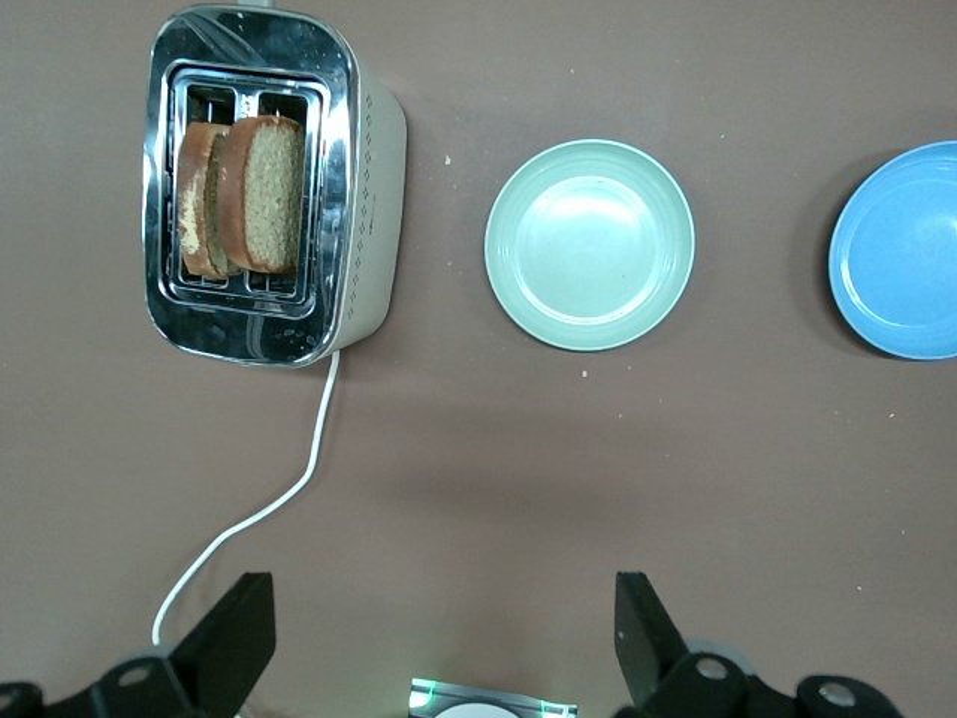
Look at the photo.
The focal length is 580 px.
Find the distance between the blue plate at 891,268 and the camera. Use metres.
Depth: 0.546 metres.
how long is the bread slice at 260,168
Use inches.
Maybe 4.0 inches.
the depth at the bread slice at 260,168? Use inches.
Roughly 15.1 inches from the viewpoint.
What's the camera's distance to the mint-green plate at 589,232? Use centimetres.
Depth: 56.7 centimetres.
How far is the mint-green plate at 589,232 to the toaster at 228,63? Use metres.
~0.337 metres
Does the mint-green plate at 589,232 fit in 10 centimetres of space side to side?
No
